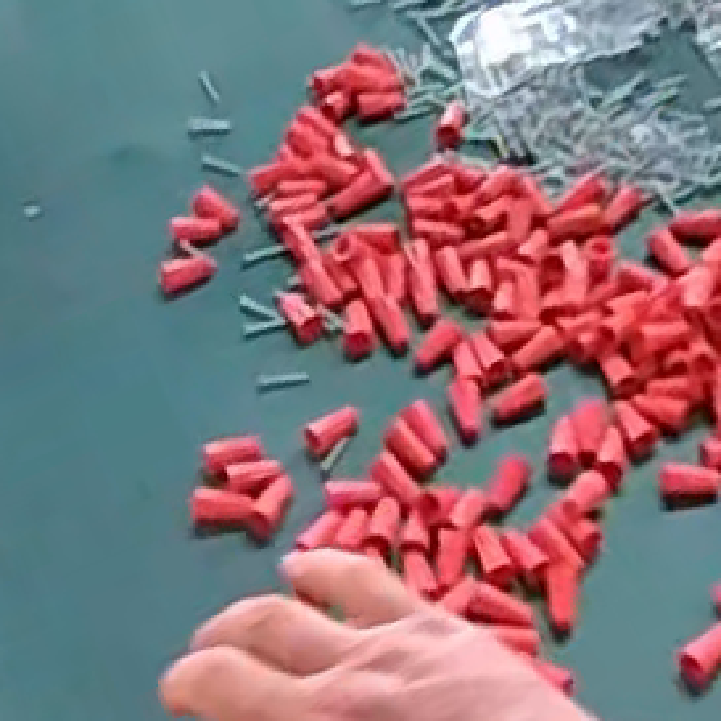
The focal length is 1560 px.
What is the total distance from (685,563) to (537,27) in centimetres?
30.1

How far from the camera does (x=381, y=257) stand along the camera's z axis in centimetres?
68.0

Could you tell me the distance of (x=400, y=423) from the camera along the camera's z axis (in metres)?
0.621

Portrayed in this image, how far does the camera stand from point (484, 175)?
2.311 ft

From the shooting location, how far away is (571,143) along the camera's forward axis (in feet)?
2.362

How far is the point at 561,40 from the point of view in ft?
2.476

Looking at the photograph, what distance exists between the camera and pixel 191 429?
634mm

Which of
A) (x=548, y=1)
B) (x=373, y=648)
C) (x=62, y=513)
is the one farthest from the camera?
(x=548, y=1)

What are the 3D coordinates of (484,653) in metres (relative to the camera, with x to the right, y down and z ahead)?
(0.036, 0.086, 0.453)

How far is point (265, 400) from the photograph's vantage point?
0.643 meters

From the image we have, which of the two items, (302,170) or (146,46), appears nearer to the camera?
(302,170)

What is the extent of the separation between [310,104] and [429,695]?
38.8 cm

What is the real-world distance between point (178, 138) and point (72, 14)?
0.133m

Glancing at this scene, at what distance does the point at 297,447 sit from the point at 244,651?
0.540 feet

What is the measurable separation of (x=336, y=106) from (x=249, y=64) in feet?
0.205

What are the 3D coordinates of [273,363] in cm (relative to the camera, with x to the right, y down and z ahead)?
(-3.7, 0.1, 65.6)

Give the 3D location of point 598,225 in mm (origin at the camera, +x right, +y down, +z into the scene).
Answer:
(103, -58, 677)

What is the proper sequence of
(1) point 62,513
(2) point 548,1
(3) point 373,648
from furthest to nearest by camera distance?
(2) point 548,1 > (1) point 62,513 > (3) point 373,648

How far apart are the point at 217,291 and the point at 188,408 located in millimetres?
66

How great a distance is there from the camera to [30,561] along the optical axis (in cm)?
59.7

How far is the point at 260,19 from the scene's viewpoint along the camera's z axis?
811 millimetres

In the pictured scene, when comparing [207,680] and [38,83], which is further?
[38,83]

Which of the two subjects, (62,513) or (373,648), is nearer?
(373,648)
